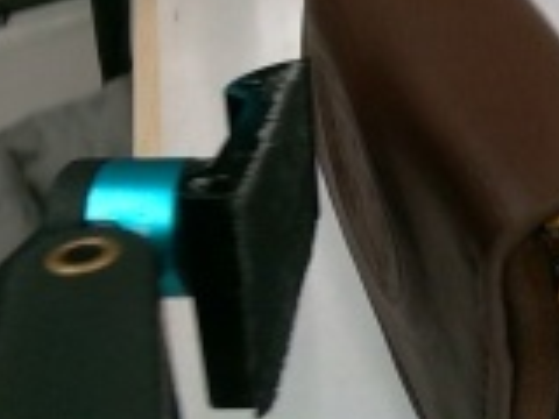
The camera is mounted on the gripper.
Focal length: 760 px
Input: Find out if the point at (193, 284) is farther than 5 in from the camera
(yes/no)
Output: No
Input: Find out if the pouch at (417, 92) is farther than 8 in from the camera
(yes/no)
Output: No
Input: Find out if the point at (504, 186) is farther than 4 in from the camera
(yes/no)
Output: No
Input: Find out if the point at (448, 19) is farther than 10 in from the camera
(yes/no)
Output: No
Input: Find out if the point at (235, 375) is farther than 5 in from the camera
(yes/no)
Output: No
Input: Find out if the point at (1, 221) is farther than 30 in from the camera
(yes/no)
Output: No
